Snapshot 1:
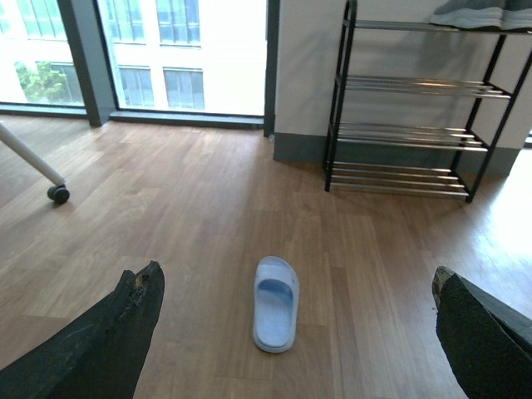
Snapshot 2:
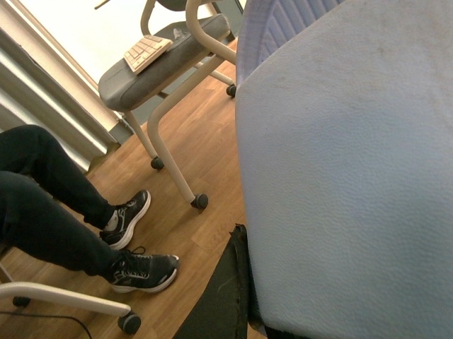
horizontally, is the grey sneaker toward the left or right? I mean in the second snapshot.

left

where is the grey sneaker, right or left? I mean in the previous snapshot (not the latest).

right

